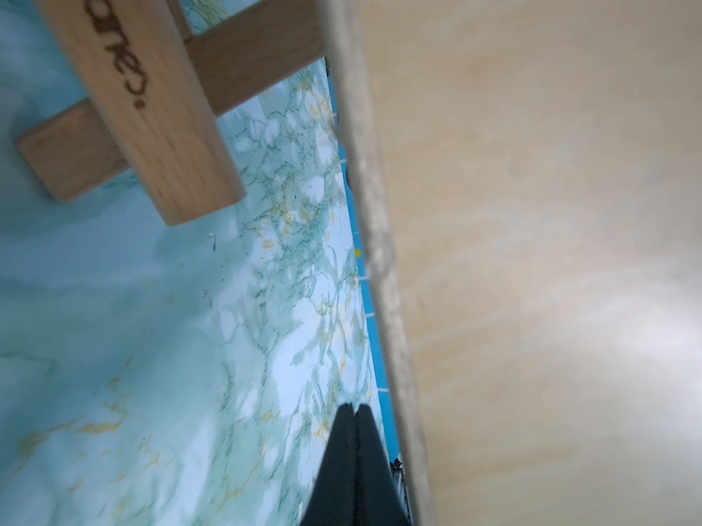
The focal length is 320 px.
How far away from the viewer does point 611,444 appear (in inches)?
2.48

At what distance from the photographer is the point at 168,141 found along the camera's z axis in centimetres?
7.2

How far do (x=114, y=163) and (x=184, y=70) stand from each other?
0.125 ft

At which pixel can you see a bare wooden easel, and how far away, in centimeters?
(154, 100), 6.9 centimeters

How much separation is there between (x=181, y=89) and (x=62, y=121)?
0.128 feet

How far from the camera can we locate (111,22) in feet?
0.202

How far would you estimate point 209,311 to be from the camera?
0.486 ft

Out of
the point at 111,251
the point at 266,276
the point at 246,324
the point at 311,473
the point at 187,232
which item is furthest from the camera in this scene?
the point at 311,473

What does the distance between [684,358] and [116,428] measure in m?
0.143

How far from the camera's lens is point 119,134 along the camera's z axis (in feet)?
0.230

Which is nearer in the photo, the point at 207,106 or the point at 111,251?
the point at 207,106

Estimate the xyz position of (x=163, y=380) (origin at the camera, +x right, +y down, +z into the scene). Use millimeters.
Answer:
(-70, 41, 120)

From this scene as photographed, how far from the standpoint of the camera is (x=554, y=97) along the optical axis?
0.152 ft

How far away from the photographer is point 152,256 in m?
0.121

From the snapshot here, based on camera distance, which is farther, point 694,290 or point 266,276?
point 266,276

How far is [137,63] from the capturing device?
65 mm

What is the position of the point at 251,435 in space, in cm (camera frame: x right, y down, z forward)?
(-5.2, 8.4, 16.9)

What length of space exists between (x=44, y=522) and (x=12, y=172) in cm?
8.3
